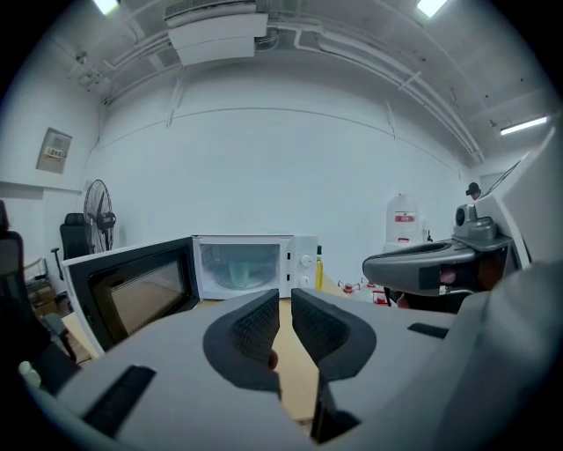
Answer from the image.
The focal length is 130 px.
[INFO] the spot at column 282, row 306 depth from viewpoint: 418 millimeters.
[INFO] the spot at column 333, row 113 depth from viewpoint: 1099 millimeters.
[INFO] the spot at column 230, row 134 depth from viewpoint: 993 millimeters.
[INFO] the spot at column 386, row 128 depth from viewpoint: 1181 millimeters.
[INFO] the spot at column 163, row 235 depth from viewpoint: 946 millimeters.
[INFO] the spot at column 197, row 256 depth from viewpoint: 390 millimeters.
